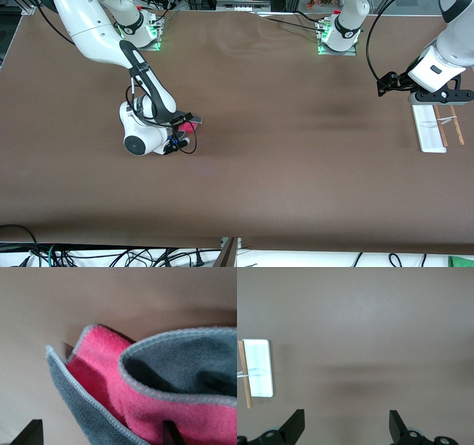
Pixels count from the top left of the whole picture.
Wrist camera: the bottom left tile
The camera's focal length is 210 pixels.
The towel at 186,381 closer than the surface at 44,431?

yes

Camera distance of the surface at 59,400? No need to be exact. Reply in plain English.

261 millimetres or so.

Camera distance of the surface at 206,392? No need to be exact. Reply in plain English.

About 147 millimetres.

